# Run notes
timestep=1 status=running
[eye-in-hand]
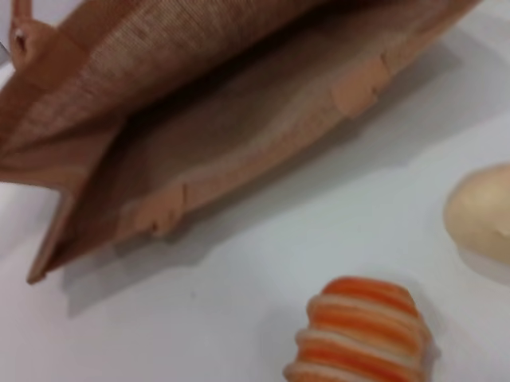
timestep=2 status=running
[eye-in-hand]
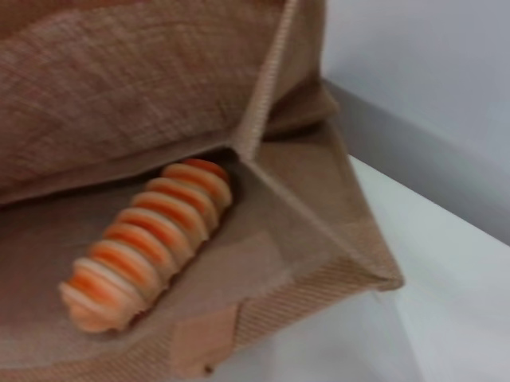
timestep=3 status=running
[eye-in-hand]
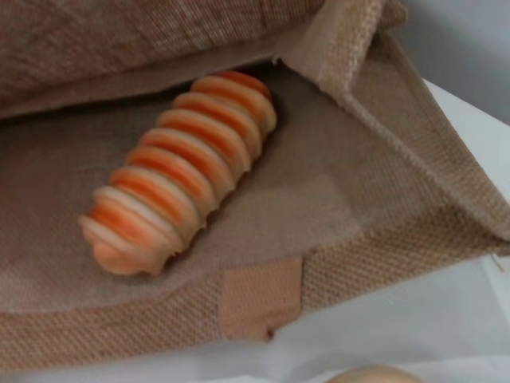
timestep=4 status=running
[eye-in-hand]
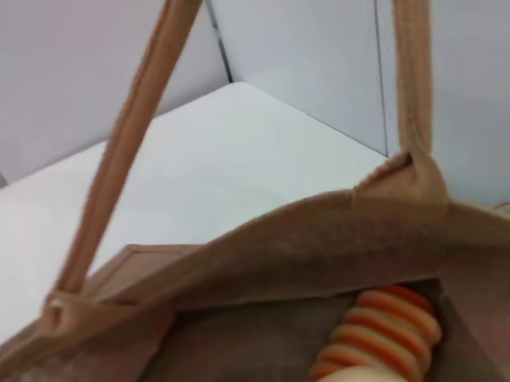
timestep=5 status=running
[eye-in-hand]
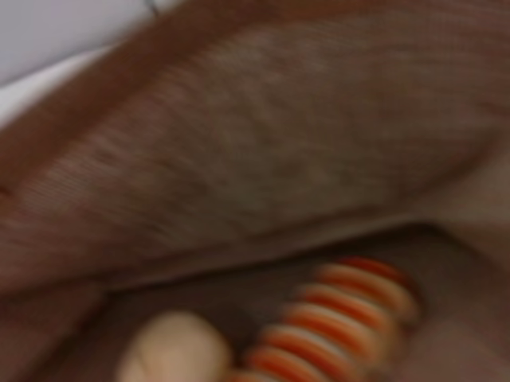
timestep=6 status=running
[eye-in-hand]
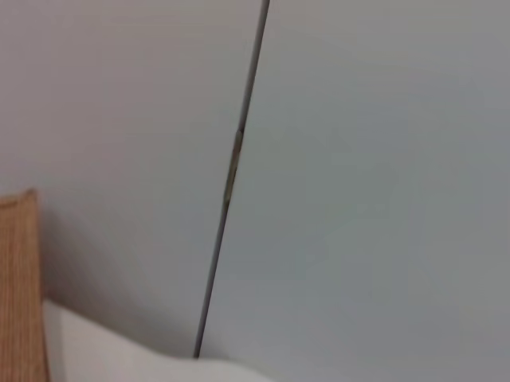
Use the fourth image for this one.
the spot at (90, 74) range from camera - 0.718 m
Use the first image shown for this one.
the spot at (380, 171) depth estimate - 0.327 m
